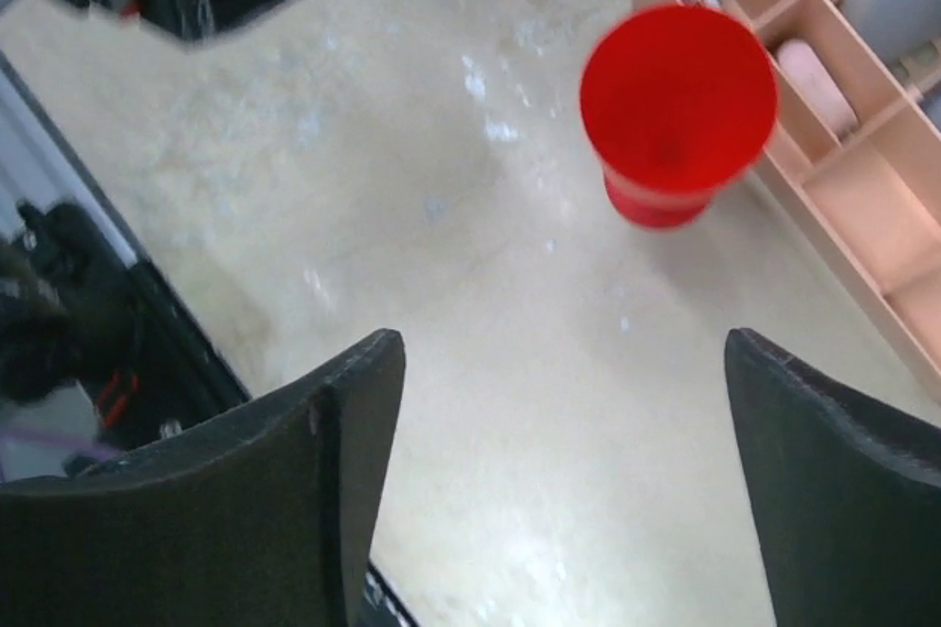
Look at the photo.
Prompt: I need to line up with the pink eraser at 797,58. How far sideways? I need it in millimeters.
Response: 134 mm to the right

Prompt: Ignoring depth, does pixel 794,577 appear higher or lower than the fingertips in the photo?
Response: lower

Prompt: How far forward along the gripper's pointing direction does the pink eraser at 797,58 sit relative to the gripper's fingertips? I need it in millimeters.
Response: approx. 254 mm

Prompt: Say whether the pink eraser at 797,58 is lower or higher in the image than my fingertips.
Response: higher

